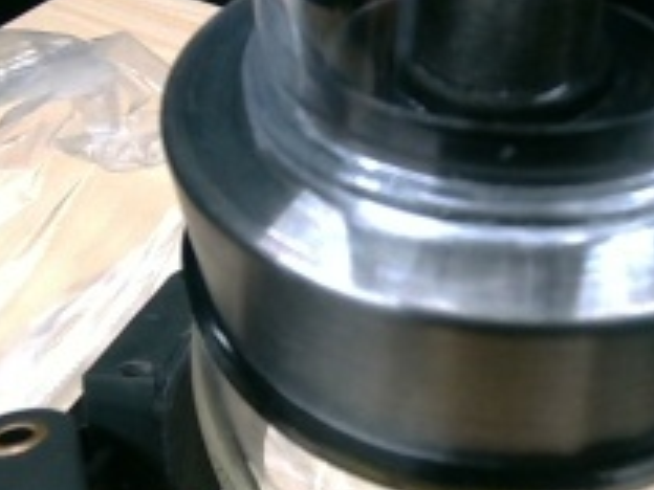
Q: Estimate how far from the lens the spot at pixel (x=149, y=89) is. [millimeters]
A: Roughly 178 millimeters.
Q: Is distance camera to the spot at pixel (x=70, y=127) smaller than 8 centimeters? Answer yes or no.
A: no
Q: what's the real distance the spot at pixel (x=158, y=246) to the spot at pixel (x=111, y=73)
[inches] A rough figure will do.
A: That's roughly 3 inches.
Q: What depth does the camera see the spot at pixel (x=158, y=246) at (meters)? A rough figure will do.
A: 0.24 meters or so.
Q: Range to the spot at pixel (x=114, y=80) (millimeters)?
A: 174 millimeters or so.
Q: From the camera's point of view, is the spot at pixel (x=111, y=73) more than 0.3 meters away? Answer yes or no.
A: no
